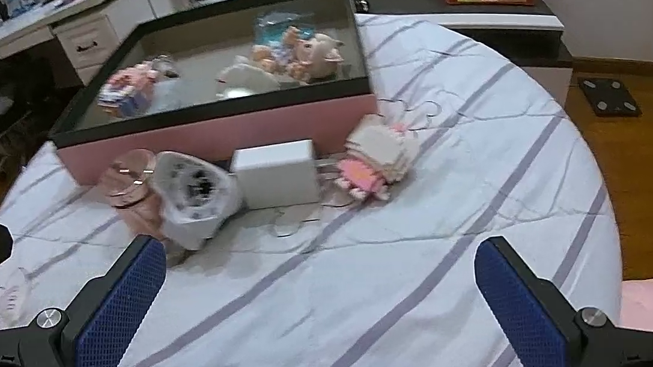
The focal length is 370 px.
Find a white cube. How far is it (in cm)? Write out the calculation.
Location: (276, 174)
Opposite edges: (238, 182), (317, 170)
Span in the image = √((317 − 238)² + (182 − 170)²) = 80 px
Actual span ≈ 5.1 cm
Depth = focal length × actual span ÷ span in the image = 370 × 5.1 ÷ 80 = 23.6 cm
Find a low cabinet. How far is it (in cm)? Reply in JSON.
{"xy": [494, 18], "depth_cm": 104.5}
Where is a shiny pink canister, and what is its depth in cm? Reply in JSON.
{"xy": [134, 183], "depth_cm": 21.4}
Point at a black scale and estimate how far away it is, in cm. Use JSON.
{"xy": [608, 96], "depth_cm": 121.8}
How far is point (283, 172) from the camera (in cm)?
22.7
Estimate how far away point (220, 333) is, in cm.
17.7
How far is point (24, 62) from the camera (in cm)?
155.4
